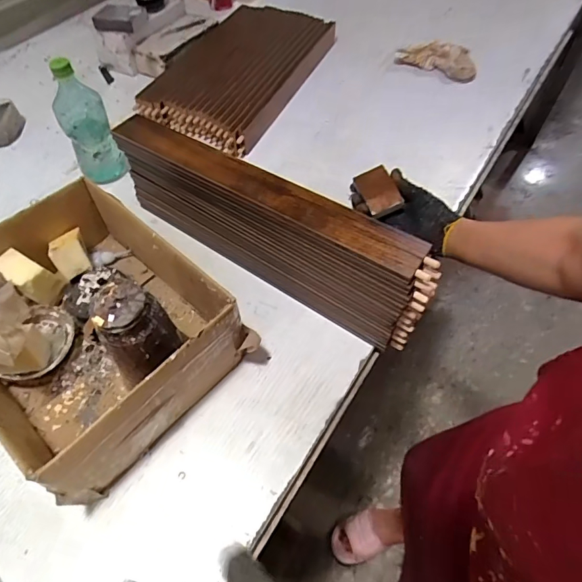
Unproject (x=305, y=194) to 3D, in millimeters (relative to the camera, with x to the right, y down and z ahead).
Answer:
(17, -116, 511)

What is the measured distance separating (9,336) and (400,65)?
3.110 ft

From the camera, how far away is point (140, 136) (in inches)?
22.72

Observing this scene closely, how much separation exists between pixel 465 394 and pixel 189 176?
1.227 metres

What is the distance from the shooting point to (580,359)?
0.299 m

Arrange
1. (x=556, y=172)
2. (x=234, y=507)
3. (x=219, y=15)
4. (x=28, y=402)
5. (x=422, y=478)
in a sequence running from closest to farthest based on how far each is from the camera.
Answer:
(x=234, y=507)
(x=28, y=402)
(x=422, y=478)
(x=219, y=15)
(x=556, y=172)

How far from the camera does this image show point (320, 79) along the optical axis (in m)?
0.924

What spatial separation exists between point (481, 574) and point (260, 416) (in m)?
0.263

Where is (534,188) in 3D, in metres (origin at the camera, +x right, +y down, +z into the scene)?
(1.186, -0.504, 2.171)

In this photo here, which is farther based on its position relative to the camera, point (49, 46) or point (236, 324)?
point (49, 46)

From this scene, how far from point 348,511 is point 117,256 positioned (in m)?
1.001

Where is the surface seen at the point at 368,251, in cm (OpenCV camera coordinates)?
(8.2, -4.3, 46.4)

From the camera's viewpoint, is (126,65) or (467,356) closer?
(126,65)

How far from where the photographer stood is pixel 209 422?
19.94 inches

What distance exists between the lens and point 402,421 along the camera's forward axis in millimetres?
1381

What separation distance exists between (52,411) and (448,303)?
1.419 meters

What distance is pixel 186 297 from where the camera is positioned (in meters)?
0.588

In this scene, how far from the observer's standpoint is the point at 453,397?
4.721 feet

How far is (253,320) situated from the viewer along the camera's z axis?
59.4 cm

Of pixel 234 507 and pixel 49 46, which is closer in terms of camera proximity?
pixel 234 507

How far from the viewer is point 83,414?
499 millimetres

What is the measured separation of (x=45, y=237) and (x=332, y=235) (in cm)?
39.9

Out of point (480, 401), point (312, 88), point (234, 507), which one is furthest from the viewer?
point (480, 401)
